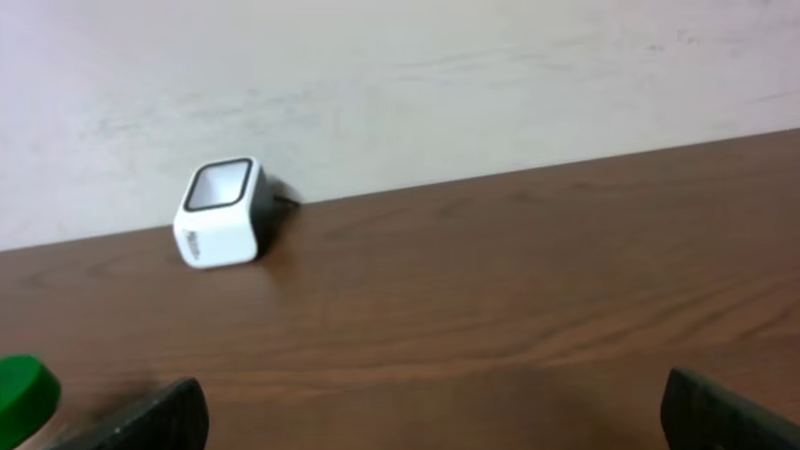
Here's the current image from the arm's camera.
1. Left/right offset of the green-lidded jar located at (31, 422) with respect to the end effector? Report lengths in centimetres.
Should be 21.5 centimetres to the left.
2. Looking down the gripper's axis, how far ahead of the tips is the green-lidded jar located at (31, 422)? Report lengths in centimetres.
10.8 centimetres forward.
